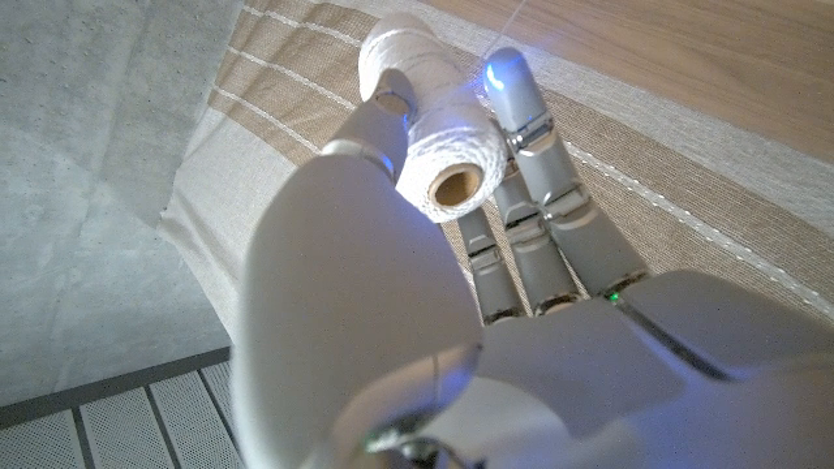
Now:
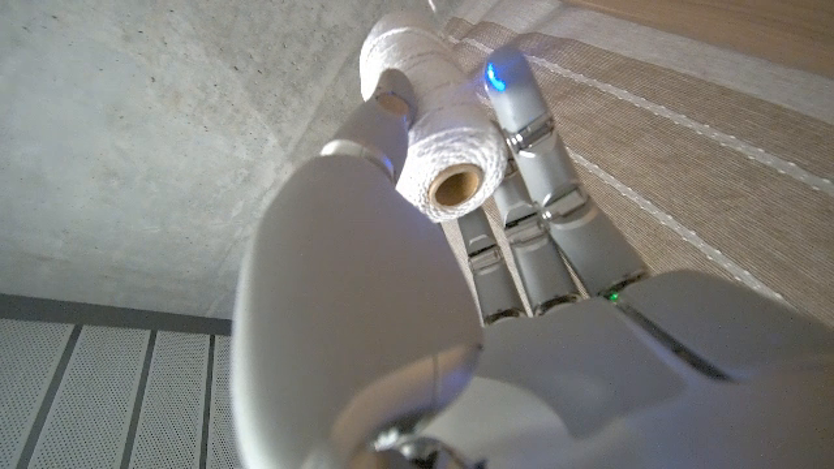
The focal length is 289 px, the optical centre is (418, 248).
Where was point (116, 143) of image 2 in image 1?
out of view
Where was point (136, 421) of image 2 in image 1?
out of view
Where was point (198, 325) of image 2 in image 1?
[50, 403]
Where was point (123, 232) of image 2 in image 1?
out of view
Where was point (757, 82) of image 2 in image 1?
[475, 42]
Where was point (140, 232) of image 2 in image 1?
out of view
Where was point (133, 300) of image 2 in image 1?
out of view
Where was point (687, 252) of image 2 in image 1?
hidden
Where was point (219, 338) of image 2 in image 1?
[88, 406]
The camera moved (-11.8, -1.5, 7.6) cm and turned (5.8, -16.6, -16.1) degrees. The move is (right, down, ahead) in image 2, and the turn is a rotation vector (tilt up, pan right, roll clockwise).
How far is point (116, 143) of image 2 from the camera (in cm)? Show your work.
Match in image 1: out of view, so can't triangulate
Estimated depth ~ 75.8 cm
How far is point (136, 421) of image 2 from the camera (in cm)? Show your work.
Match in image 1: out of view, so can't triangulate
Estimated depth ~ 87.6 cm
